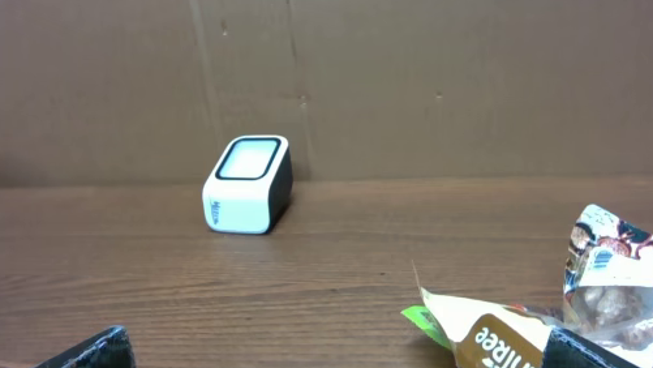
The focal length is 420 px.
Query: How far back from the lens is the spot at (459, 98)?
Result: From the lens, the spot at (459, 98) is about 574 mm away.
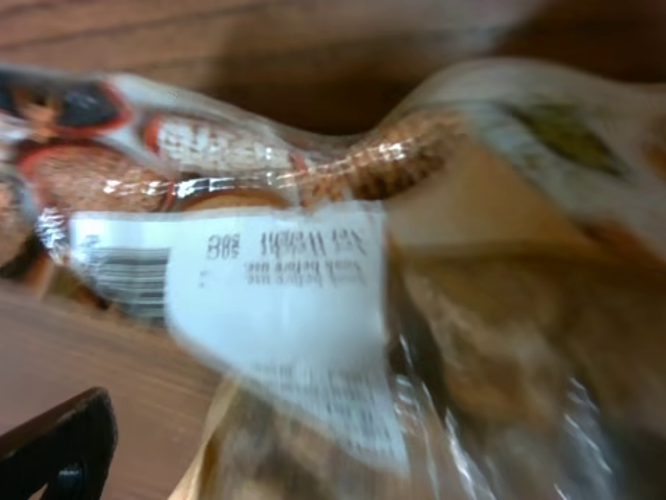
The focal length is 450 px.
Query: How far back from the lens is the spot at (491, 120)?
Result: From the lens, the spot at (491, 120) is about 84 mm away.
